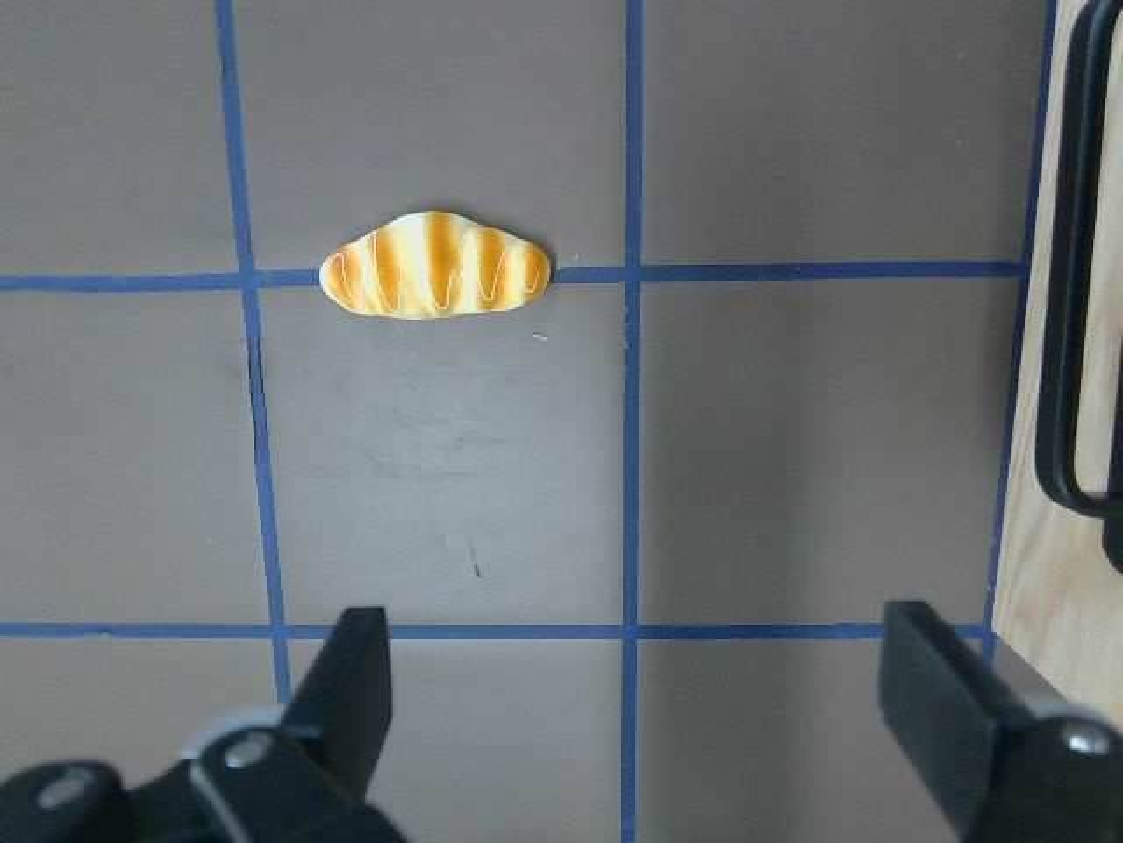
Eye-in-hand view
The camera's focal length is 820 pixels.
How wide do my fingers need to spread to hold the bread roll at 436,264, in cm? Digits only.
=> 6.2
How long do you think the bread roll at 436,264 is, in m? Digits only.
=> 0.135
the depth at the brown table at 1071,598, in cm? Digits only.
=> 43.9
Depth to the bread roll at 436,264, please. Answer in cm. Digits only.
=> 47.3
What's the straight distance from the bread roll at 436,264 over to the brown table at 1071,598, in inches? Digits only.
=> 15.5
